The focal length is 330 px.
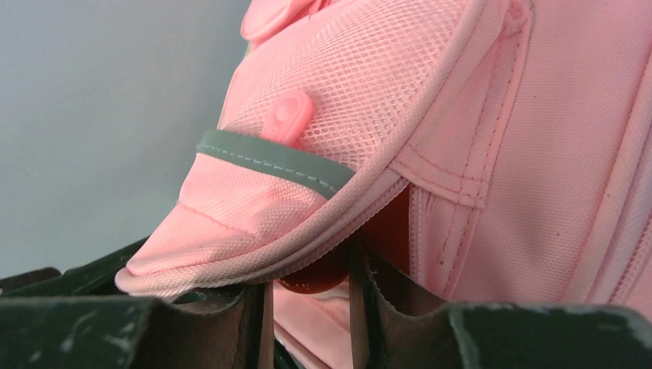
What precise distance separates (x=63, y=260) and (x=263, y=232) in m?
0.68

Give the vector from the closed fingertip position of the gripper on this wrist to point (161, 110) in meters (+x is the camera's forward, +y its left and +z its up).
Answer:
(0.412, 0.277, 0.150)

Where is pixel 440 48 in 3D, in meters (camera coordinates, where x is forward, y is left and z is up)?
(0.092, -0.032, 0.038)

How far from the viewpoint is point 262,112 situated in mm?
106

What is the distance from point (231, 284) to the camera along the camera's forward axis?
0.274ft

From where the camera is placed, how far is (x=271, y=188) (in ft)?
0.29

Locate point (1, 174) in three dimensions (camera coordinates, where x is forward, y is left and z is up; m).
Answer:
(0.472, 0.467, 0.018)

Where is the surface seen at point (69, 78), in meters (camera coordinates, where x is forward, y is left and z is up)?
(0.466, 0.365, 0.154)

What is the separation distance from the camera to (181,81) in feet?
1.83

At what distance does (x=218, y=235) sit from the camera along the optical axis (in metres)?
0.09

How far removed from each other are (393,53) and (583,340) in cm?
8.3

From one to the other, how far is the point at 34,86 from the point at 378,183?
0.56 m

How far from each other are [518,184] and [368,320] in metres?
0.08

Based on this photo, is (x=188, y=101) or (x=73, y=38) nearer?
(x=73, y=38)

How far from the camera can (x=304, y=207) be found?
0.09 meters

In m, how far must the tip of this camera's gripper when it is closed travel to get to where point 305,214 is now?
0.07

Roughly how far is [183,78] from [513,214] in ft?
1.86

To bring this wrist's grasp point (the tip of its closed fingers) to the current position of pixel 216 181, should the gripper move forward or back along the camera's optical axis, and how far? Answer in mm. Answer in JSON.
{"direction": "back", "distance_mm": 49}

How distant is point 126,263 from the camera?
0.12 metres

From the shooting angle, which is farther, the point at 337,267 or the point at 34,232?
the point at 34,232

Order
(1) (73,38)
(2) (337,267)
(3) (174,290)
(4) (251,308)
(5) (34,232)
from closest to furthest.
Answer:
(4) (251,308) < (3) (174,290) < (2) (337,267) < (1) (73,38) < (5) (34,232)

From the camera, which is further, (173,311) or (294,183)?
(294,183)

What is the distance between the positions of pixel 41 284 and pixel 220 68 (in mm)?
537

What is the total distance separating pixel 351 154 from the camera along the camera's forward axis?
0.09m

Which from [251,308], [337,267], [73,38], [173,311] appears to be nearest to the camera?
[173,311]

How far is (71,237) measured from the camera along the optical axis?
0.57 meters

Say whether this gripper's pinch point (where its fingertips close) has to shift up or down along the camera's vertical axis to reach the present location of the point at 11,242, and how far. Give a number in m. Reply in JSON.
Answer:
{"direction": "down", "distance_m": 0.068}
